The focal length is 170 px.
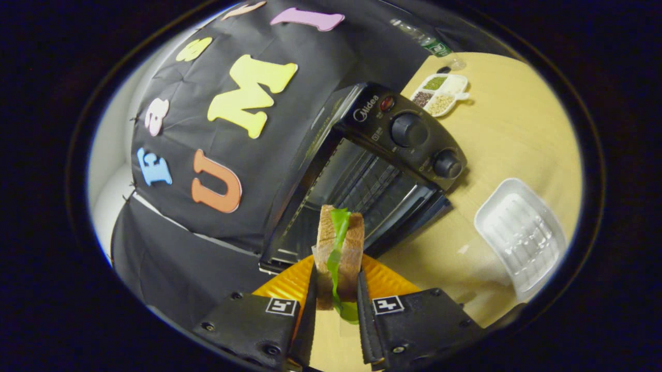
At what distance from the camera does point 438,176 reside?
0.181 metres

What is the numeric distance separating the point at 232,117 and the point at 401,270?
74.5 cm

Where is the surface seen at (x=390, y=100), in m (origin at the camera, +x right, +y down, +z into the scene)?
(0.051, -0.091, 0.123)

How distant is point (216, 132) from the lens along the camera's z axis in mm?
517

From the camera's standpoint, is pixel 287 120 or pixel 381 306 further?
pixel 287 120

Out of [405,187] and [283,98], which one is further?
[283,98]

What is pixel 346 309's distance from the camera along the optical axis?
92 mm

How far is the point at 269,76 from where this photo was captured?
0.425 m

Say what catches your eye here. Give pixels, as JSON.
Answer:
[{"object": "clear plastic tray", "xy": [520, 233]}, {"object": "table", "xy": [517, 134]}, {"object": "oven", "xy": [362, 170]}]

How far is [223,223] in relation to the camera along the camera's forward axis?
77.7 centimetres

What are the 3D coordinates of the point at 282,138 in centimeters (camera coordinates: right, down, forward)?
(-18.8, -21.6, 56.7)

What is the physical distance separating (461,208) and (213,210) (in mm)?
989

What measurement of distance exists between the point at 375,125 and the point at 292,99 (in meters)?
0.489

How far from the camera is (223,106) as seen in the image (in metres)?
0.467

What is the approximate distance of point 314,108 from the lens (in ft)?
1.679

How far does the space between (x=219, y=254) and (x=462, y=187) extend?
1.024 m

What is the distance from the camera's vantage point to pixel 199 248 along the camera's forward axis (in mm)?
639

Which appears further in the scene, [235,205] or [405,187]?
[235,205]
